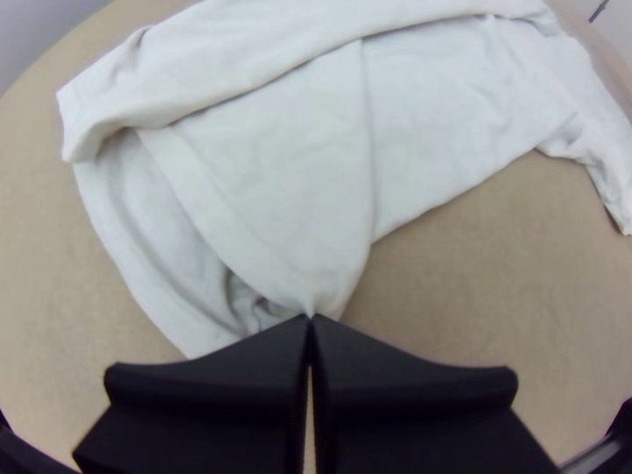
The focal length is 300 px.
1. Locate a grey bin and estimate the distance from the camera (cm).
not found
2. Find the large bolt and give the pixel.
not found
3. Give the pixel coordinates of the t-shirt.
(278, 194)
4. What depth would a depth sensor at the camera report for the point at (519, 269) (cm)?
16 centimeters
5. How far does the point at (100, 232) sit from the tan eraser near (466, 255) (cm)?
tan eraser not visible
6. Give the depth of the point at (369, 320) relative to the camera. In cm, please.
15 centimeters
